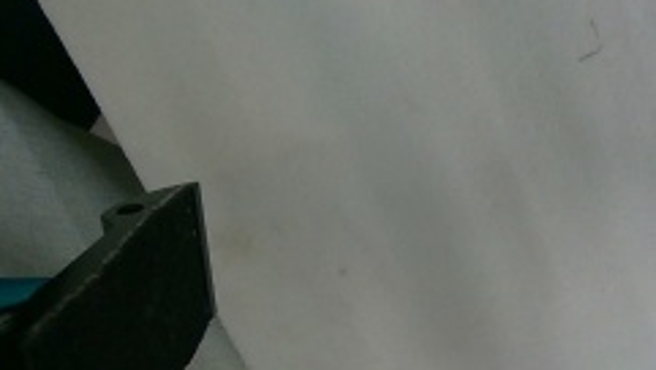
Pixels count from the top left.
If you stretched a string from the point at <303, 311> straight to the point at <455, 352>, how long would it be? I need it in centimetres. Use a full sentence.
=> The Euclidean distance from the point at <303, 311> to the point at <455, 352> measures 3.6 cm.
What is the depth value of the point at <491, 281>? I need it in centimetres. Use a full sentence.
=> In camera coordinates, the point at <491, 281> has a depth of 13.0 cm.
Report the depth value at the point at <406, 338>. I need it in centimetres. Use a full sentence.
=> The distance between the lens and the point at <406, 338> is 13.6 cm.
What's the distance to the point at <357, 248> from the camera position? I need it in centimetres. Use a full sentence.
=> The camera is separated from the point at <357, 248> by 13.2 cm.
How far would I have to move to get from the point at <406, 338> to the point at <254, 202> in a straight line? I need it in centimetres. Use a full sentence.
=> Measured point to point, the point at <406, 338> and the point at <254, 202> are 4.6 cm apart.
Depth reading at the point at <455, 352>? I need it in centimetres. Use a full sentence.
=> The distance between the lens and the point at <455, 352> is 13.5 cm.
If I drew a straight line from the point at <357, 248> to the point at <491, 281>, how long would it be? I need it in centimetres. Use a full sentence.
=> From the point at <357, 248> to the point at <491, 281> it is 3.1 cm.
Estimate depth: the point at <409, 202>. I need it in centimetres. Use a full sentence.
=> The point at <409, 202> is at a depth of 12.8 cm.
